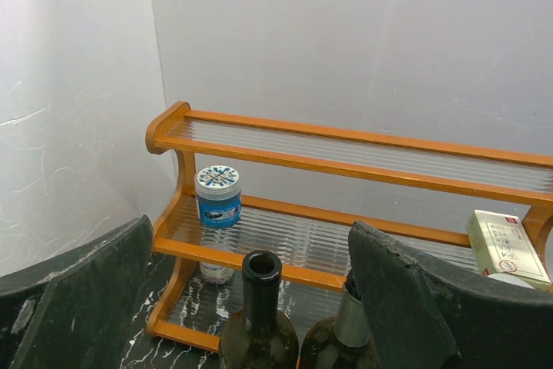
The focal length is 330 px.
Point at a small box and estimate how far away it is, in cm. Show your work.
Pixel: (504, 250)
Edge pixels: (477, 267), (529, 240)
Size in the image = √((529 − 477)² + (267 − 240)²) = 59 px
Actual size ≈ 7.0 cm
Depth = focal length × actual size / size in the image = 330 × 7.0 / 59 = 39.2 cm
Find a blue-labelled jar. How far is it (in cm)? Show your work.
Pixel: (216, 178)
Edge pixels: (218, 165), (218, 227)
Size in the image = 227 − 165 = 62 px
Actual size ≈ 8.8 cm
Depth = focal length × actual size / size in the image = 330 × 8.8 / 62 = 46.8 cm
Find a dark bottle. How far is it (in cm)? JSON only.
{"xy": [259, 345], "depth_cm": 27.3}
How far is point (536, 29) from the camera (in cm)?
44.7
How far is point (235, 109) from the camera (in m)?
0.625
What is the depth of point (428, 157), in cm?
38.4
